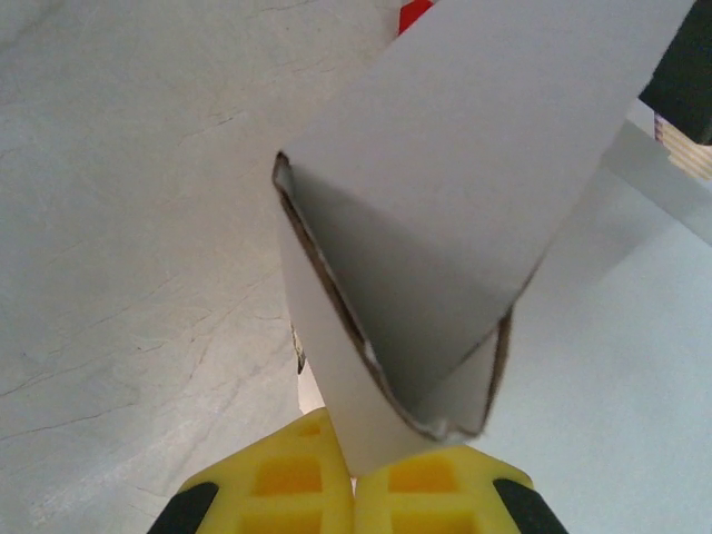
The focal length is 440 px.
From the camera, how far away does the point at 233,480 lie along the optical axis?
0.063 m

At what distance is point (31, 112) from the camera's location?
16.9 cm

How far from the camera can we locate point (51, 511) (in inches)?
7.32

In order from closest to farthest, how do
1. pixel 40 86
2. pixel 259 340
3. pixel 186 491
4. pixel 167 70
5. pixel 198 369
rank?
pixel 186 491, pixel 40 86, pixel 167 70, pixel 198 369, pixel 259 340

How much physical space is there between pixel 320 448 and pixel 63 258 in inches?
6.34

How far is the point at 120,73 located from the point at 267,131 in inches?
2.85

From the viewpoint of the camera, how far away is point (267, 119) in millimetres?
232

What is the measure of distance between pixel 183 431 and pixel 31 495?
63 millimetres

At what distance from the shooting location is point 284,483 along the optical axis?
0.233 feet

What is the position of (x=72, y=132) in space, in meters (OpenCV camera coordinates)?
(-0.114, -0.056, 0.178)

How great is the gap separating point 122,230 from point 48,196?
0.031 meters

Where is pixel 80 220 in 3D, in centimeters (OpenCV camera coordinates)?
(-11.4, -2.0, 18.3)

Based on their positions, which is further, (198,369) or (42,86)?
(198,369)

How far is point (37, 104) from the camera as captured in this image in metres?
0.170

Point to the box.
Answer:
(445, 223)

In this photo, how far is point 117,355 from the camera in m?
0.197

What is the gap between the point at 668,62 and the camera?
5.82 inches

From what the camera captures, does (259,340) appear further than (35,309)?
Yes
